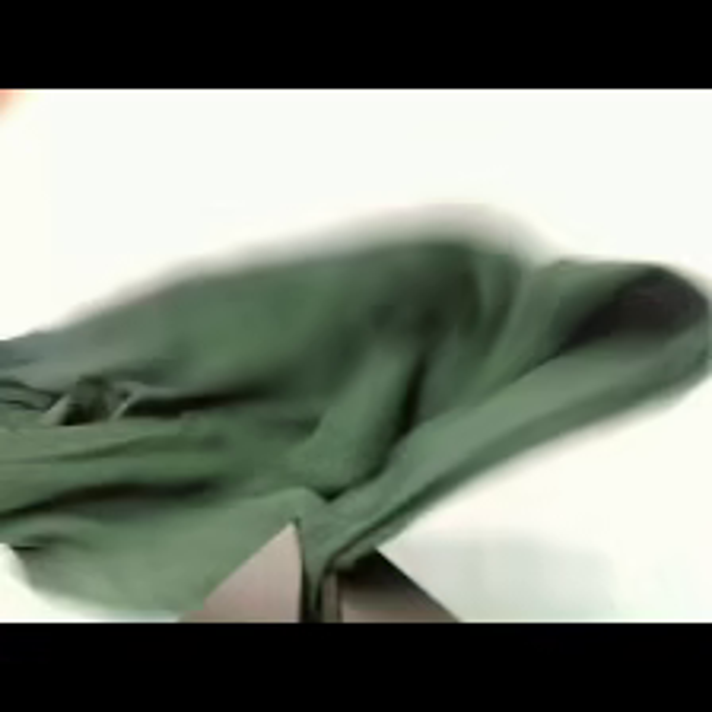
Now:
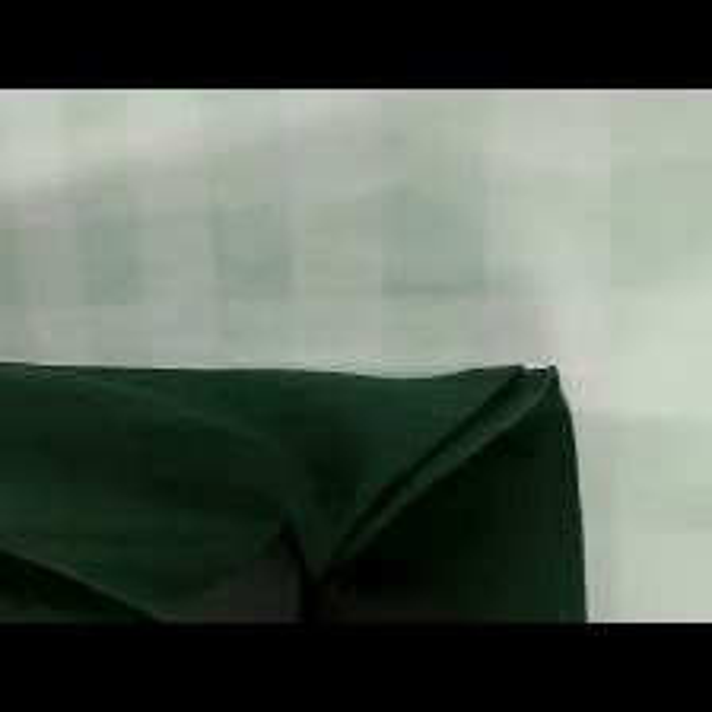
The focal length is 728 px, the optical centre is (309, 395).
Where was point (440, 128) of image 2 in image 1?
out of view
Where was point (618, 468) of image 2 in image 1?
out of view
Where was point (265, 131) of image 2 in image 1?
out of view
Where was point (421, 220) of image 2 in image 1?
out of view
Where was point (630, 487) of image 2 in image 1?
out of view
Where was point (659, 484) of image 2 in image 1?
out of view
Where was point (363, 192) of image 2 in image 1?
out of view
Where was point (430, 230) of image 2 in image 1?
out of view
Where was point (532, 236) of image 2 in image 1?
out of view
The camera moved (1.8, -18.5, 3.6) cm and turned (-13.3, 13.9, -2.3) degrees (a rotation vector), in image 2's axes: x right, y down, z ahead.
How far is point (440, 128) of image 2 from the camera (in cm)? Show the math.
In image 1: out of view, so can't triangulate
Depth by eye ~ 26.1 cm
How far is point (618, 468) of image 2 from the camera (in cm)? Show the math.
In image 1: out of view, so can't triangulate
Depth by eye ~ 25.6 cm
